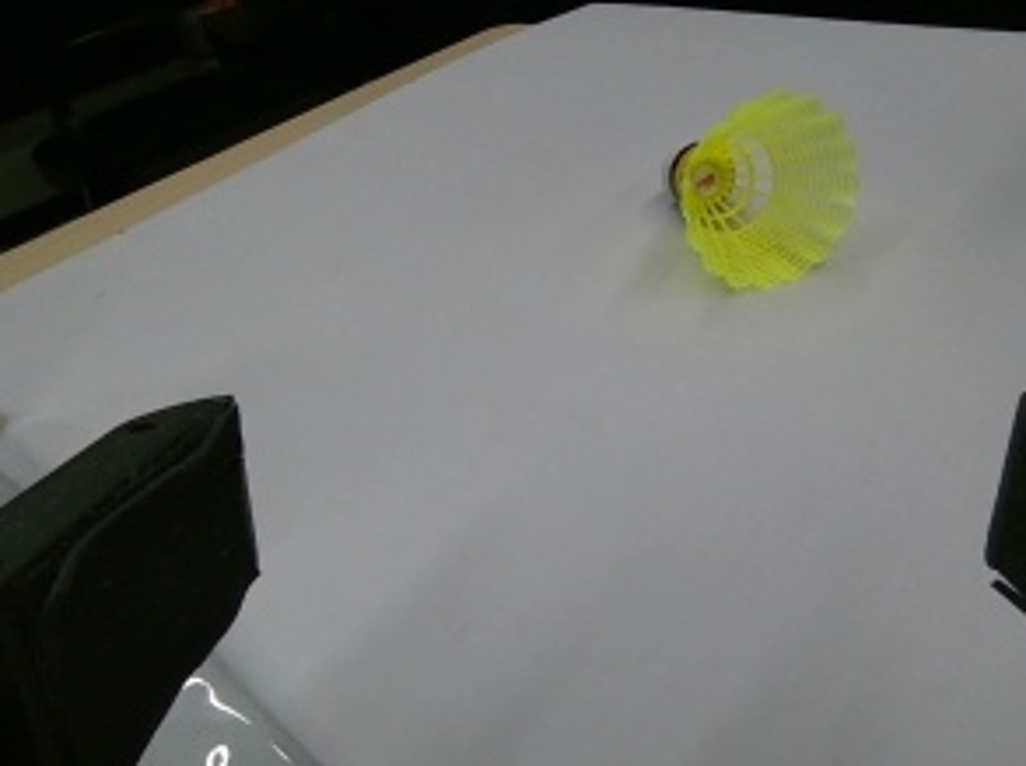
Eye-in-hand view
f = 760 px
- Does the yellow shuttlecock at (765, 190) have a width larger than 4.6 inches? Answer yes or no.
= no
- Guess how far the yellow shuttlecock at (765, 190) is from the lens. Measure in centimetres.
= 27.5
